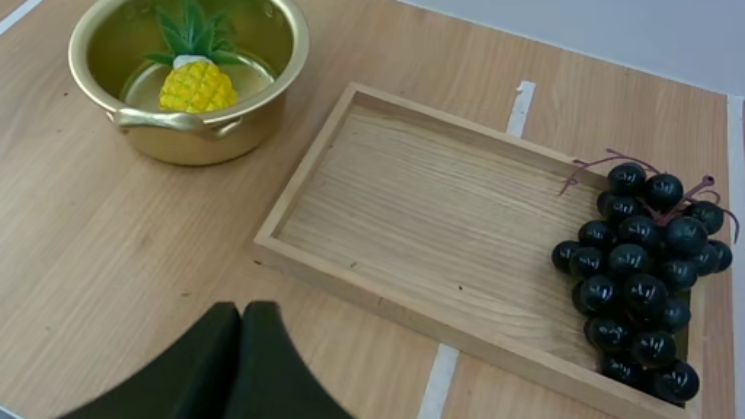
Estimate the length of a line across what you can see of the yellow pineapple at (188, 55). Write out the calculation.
True size ≈ 6.1 cm
Edges: (159, 62), (231, 45)
Size in the image = √((231 - 159)² + (62 - 45)²) = 74 px
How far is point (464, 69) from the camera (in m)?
0.486
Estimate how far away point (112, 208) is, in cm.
38.9
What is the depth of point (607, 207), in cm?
35.2
